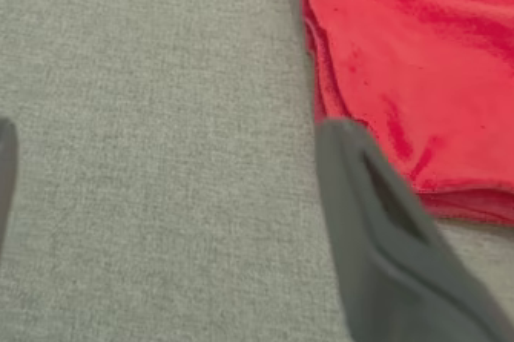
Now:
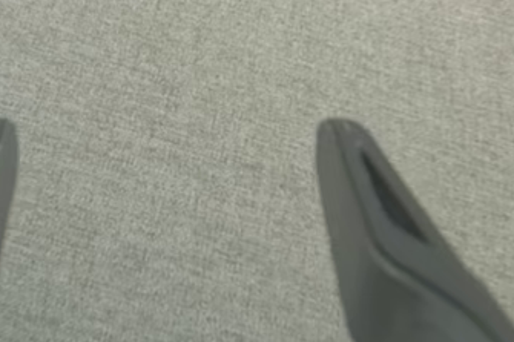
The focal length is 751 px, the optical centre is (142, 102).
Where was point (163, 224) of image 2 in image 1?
out of view
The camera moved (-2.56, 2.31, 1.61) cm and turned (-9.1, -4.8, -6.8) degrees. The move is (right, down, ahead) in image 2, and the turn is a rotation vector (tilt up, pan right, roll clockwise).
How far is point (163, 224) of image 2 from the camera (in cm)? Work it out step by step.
In image 1: out of view, so can't triangulate
Depth ≈ 18.8 cm
